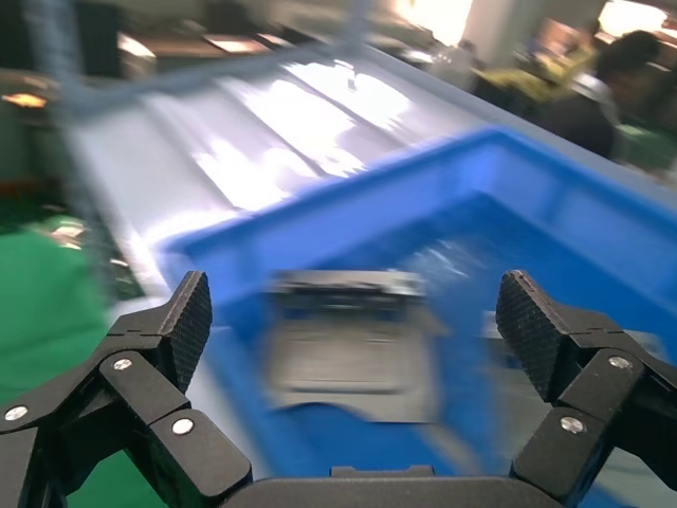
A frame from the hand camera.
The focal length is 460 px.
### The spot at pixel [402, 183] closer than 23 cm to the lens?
Nope.

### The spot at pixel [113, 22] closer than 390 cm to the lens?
Yep.

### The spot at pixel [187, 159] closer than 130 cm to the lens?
Yep.

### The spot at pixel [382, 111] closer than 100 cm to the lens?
Yep.

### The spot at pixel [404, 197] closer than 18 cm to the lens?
Nope.

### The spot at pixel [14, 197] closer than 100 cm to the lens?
Nope.

